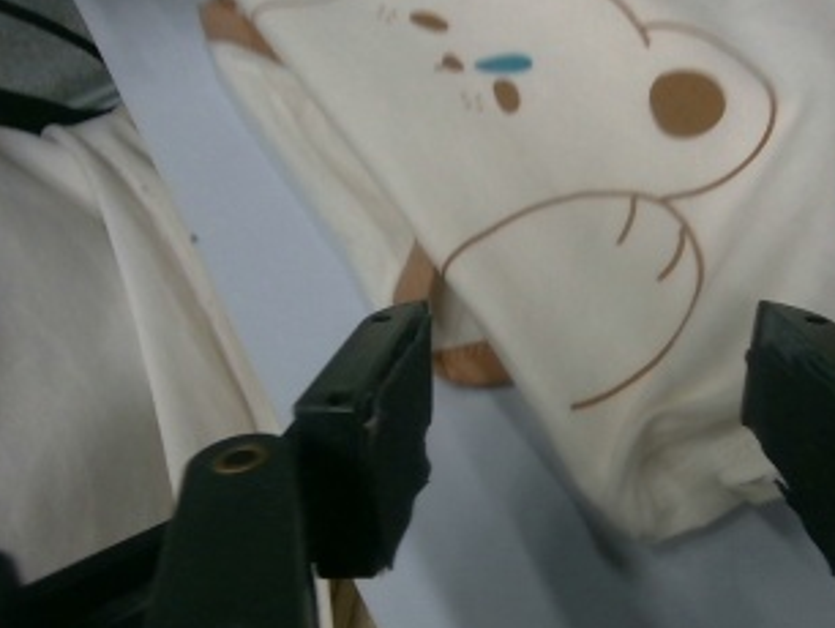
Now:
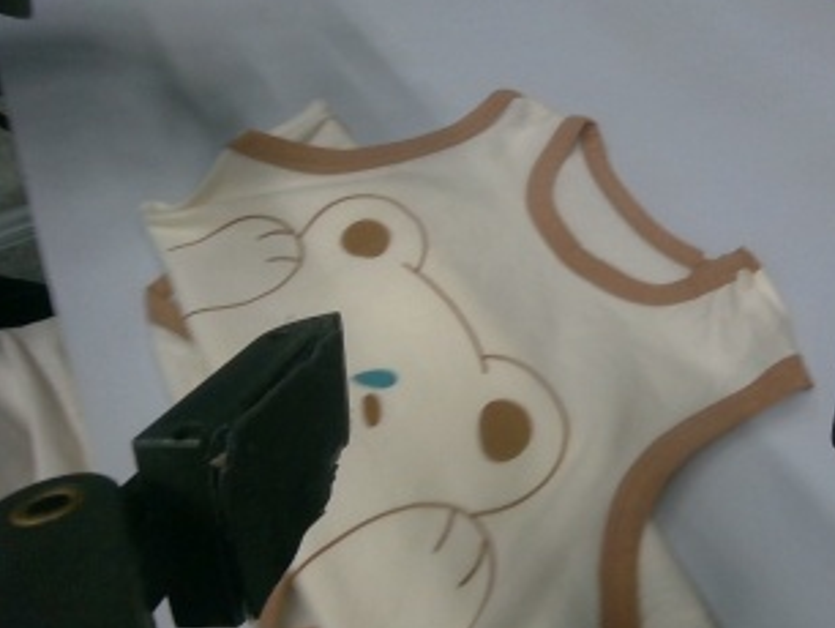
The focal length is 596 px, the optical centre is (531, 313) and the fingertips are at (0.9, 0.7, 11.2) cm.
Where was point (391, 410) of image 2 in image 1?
[531, 96]
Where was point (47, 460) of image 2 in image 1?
[125, 243]
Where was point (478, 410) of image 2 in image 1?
[647, 86]
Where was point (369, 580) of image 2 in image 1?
[539, 277]
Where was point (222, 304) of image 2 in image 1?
out of view
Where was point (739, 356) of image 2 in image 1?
out of view
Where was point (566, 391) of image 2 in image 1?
[761, 55]
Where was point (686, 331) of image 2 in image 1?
out of view
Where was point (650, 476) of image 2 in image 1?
out of view
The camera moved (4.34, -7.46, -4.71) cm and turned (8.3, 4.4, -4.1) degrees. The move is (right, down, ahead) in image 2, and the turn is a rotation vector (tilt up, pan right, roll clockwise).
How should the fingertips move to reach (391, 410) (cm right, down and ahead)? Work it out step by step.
Same point in image 1: (531, 96)
Lens distortion: small
Corrected for the turn = (531, 96) rotated by (-8.3, -4.4, 4.1) degrees = (498, 188)
Disparity in y = 188 - 410 = -222 px
Pixels from centre = 188 - 313 = -125 px
Depth = (focal length * move down - pixels from centre * move ahead) / disparity = (596 * (-7.46) - (-125) * (-4.71)) / (-222) = (-4446.16 - 588.75) / (-222) = -5034.91 / (-222) = 22.7 cm
Right of the camera = (x - centre x) * depth / focal length = (391 - 531) * 22.7 / 596 = -5.3 cm
Down from the camera = (y - centre y) * depth / focal length = (410 - 313) * 22.7 / 596 = 3.7 cm
Offset = (right, down, depth) - fingertips = (-5.3, 3.7, 22.7) - (0.9, 0.7, 11.2) = (-6.2, 3.0, 11.5) cm
Between the fingers? no
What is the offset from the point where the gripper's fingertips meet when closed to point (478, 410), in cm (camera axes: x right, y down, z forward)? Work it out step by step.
Same point in image 1: (647, 86)
Lens distortion: small
Corrected for the turn = (647, 86) rotated by (-8.3, -4.4, 4.1) degrees = (608, 189)
Disparity in y = 189 - 410 = -221 px
Pixels from centre = 189 - 313 = -124 px
Depth = (focal length * move down - pixels from centre * move ahead) / disparity = (596 * (-7.46) - (-124) * (-4.71)) / (-221) = (-4446.16 - 584.04) / (-221) = -5030.2 / (-221) = 22.8 cm
Right of the camera = (x - centre x) * depth / focal length = (478 - 531) * 22.8 / 596 = -2.0 cm
Down from the camera = (y - centre y) * depth / focal length = (410 - 313) * 22.8 / 596 = 3.7 cm
Offset = (right, down, depth) - fingertips = (-2.0, 3.7, 22.8) - (0.9, 0.7, 11.2) = (-2.9, 3.0, 11.6) cm
Between the fingers? no
